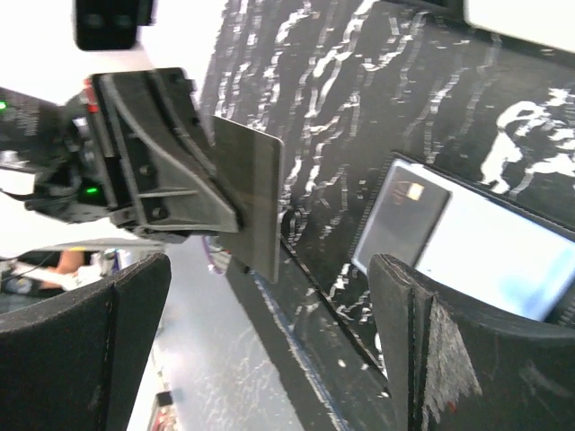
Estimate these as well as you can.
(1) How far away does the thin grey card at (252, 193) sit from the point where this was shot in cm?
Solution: Roughly 18.7 centimetres
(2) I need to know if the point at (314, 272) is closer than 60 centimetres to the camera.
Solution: Yes
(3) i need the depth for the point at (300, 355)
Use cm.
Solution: Roughly 37.0 centimetres
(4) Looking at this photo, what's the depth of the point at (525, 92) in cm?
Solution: Roughly 20.6 centimetres
